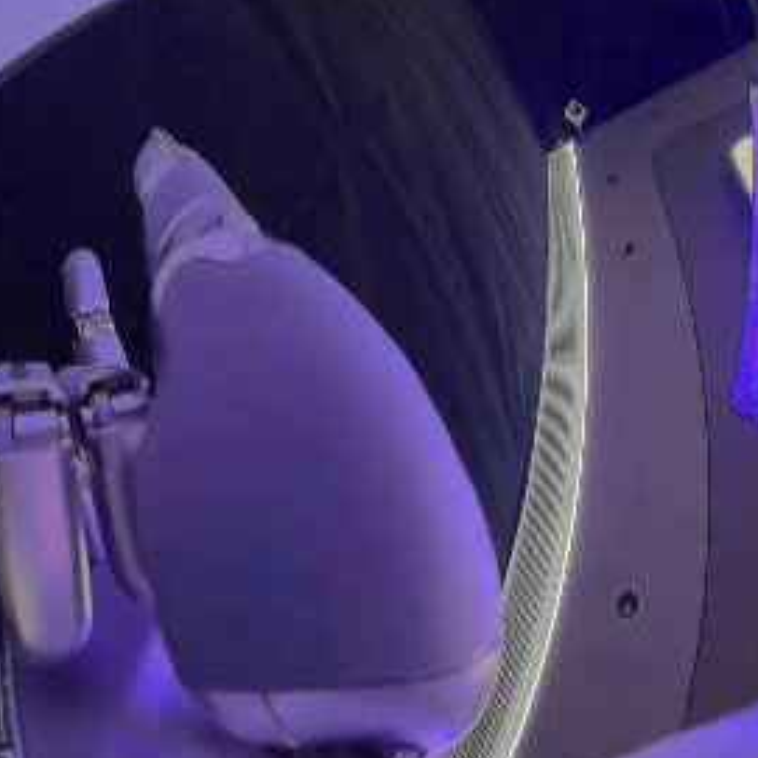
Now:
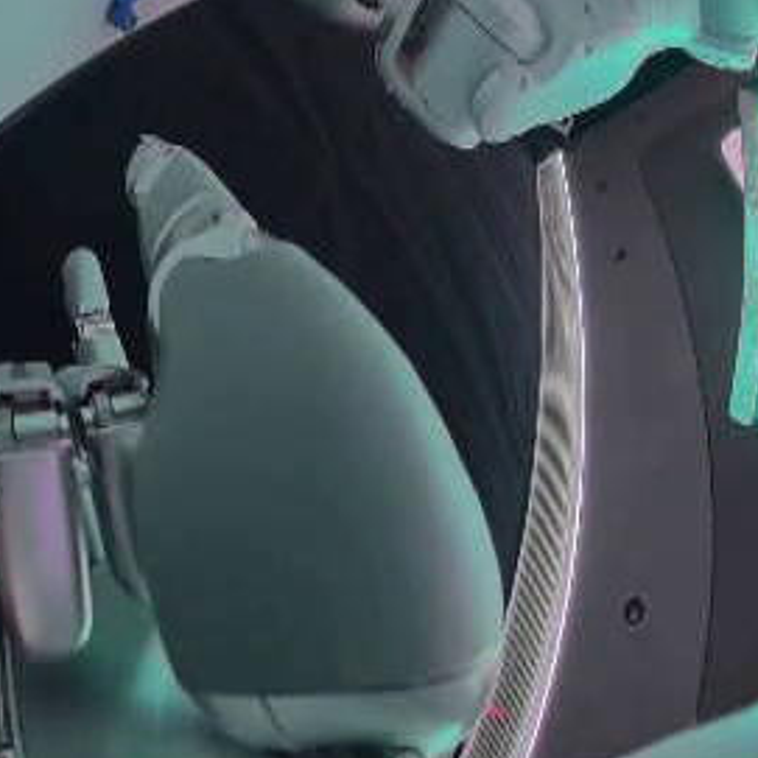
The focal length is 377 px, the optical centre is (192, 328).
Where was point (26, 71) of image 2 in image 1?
[46, 7]
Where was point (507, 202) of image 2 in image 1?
[518, 191]
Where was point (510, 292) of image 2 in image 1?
[518, 280]
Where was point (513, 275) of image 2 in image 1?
[521, 264]
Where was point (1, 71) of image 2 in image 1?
[21, 3]
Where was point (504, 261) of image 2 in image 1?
[513, 249]
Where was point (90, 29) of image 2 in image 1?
out of view
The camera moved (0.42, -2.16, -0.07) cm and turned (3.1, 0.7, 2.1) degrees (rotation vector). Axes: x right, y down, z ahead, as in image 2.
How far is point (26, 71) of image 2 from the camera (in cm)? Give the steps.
In image 1: (46, 7)
Lens distortion: too large to triangulate
Depth by eye ≈ 23.1 cm
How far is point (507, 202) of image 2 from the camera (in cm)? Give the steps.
In image 1: (518, 191)
Lens distortion: too large to triangulate
Depth by eye ≈ 147.5 cm
